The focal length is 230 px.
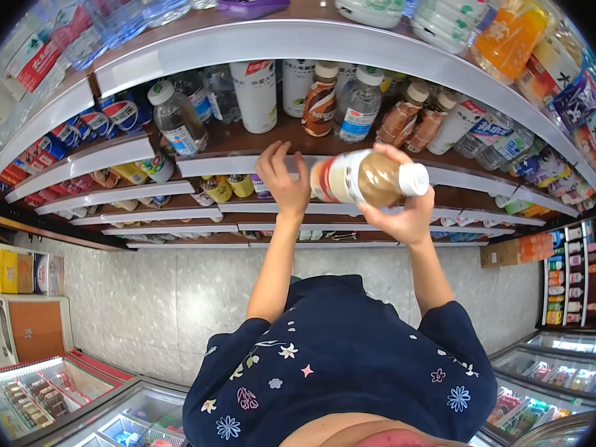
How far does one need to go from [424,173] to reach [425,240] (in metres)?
0.12

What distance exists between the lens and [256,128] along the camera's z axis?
1.313ft

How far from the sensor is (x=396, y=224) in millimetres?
248

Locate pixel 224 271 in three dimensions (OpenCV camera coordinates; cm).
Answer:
(-50.7, 32.6, 150.1)

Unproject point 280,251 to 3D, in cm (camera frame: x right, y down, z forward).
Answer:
(-3.2, 5.1, 40.8)

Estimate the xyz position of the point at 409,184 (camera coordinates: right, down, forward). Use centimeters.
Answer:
(10.1, -3.6, 18.7)

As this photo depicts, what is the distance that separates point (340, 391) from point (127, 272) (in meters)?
2.01

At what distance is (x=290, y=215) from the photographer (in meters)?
0.40

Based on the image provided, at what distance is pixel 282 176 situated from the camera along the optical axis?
35.6 cm

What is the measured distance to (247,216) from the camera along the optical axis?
1029 mm

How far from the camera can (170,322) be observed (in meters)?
1.44

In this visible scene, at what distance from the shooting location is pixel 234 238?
1332mm

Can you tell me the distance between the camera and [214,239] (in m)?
1.43

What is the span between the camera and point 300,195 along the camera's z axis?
388 millimetres

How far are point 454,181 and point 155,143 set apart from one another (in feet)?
3.06

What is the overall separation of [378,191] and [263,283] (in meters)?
0.27
